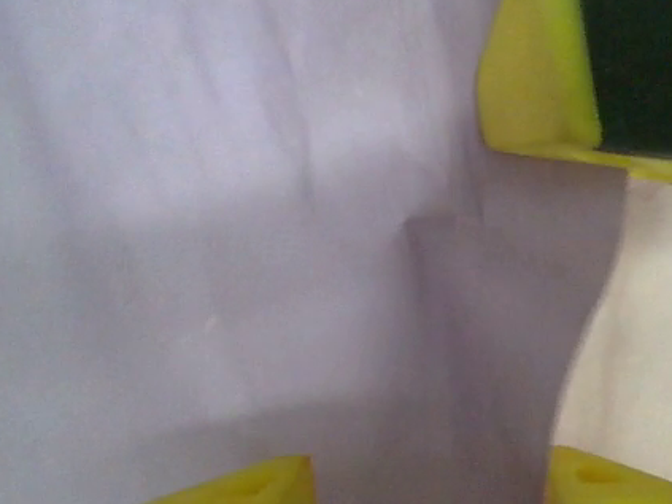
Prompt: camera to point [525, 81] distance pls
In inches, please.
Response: roughly 3.5 inches

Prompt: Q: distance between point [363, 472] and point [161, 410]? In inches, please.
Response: roughly 2.3 inches

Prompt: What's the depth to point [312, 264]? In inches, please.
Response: roughly 7.3 inches

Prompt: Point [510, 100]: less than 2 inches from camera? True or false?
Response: false

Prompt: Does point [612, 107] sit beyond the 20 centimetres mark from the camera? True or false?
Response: false

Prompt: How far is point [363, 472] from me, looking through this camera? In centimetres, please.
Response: roughly 18.0 centimetres

